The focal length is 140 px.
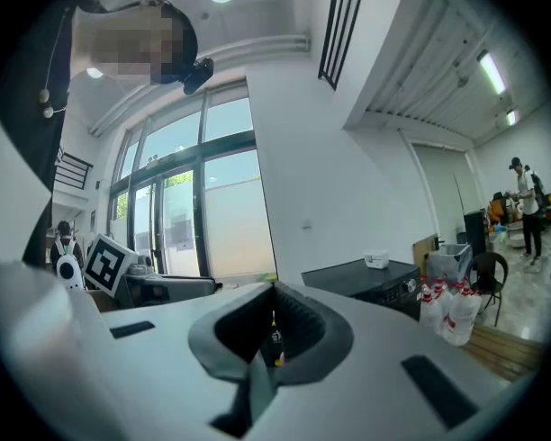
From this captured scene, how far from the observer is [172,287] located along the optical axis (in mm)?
143

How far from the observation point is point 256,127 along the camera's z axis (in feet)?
4.85

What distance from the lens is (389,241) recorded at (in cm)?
127.8

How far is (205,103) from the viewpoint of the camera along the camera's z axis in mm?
1912

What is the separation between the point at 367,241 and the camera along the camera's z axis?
4.248ft

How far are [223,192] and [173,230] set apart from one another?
3.108 ft

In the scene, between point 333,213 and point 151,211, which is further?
point 151,211

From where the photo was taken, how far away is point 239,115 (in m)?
1.85

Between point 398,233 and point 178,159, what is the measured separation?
3187 millimetres

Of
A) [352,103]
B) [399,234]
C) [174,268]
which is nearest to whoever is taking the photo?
[352,103]

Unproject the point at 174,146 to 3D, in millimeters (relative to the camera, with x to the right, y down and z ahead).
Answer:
(-1774, -1289, 1858)

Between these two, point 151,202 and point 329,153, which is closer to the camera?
point 329,153

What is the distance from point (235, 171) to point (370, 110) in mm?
2121

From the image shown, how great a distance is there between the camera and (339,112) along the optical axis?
1352 mm

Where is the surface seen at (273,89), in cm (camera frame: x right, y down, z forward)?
(-3.2, -196.4, 154.7)

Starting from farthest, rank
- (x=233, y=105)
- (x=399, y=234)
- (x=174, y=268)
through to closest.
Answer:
(x=233, y=105) > (x=174, y=268) > (x=399, y=234)

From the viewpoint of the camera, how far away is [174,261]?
5.407 feet

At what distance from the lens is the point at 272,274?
1.60 metres

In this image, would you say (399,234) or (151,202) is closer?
(399,234)

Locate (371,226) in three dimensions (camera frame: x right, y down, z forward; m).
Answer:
(1.048, 0.070, 1.308)

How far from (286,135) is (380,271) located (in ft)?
5.25

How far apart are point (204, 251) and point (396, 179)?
2630 millimetres

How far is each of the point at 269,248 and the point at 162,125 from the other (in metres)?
3.30
